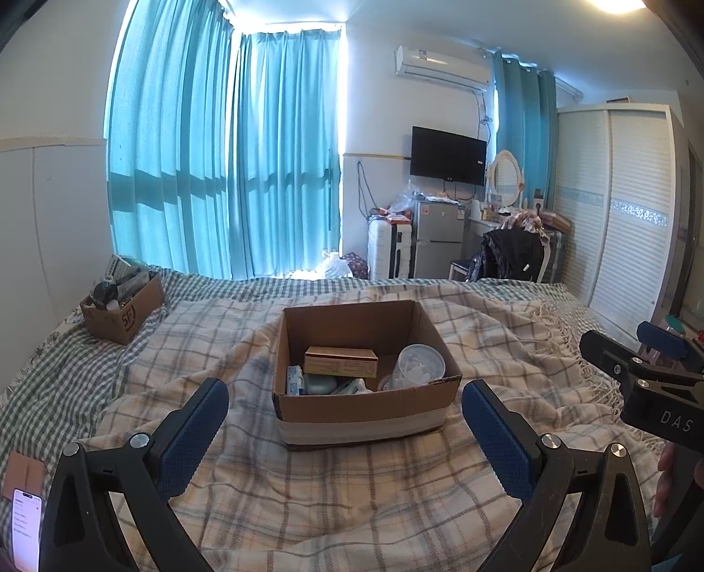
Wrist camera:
Please tell me the depth of pixel [334, 108] as seen from the camera. (Unit: m)
~2.12 m
what is the distance from camera to pixel [364, 171] minus the distance to pixel [533, 239]
(Unit: m)
~0.89 m
How far back from the lens is pixel [415, 111] in m?
~2.06 m
How far away from the viewer does pixel [225, 155] sit in m?
~1.97 m
Report the depth value at pixel [462, 168]. (Unit: m)
~2.24 m
Measure pixel [533, 239] to pixel [364, 171], straight line. (Unit: m)
~1.46 m
